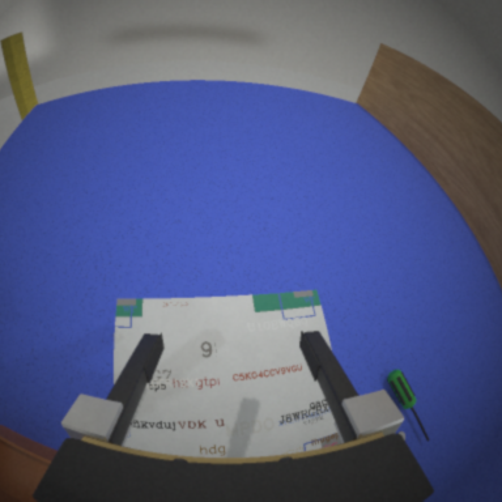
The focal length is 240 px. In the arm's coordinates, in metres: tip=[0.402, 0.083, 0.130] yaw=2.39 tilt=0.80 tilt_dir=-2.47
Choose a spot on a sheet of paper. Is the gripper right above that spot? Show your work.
Sheet of paper: pixel (226, 375)
Where the gripper would land if lowered vertically: (221, 355)
Error right in the picture ≈ 0.005 m
Error up in the picture ≈ -0.019 m
Picture right, in the arm's axes = (cos(yaw), sin(yaw)) = (cos(2.39), sin(2.39)) = (-0.731, 0.683)
Picture up, in the arm's axes = (-sin(yaw), cos(yaw)) = (-0.683, -0.731)
Move = error right × picture right + error up × picture up = 0.005 × (-0.731, 0.683) + (-0.019) × (-0.683, -0.731) = (0.009, 0.017) m
New position = tip + move = (0.402, 0.083) + (0.009, 0.017) = (0.411, 0.100) m
Length of the move = √(0.009² + 0.017²) = 0.019 m
Lined up (within 0.02 m)? 0.019 < 0.02, so yes
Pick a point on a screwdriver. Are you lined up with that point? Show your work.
Screwdriver: pixel (404, 394)
Where the gripper would land if lowered vertically: (221, 355)
Error right in the picture ≈ 0.194 m
Error up in the picture ≈ -0.067 m
Picture right, in the arm's axes = (cos(yaw), sin(yaw)) = (cos(2.39), sin(2.39)) = (-0.731, 0.683)
Picture up, in the arm's axes = (-sin(yaw), cos(yaw)) = (-0.683, -0.731)
Move = error right × picture right + error up × picture up = 0.194 × (-0.731, 0.683) + (-0.067) × (-0.683, -0.731) = (-0.096, 0.181) m
New position = tip + move = (0.402, 0.083) + (-0.096, 0.181) = (0.306, 0.264) m
Length of the move = √((-0.096)² + 0.181²) = 0.205 m
Lined up (within 0.02 m)? 0.205 ≥ 0.02, so no
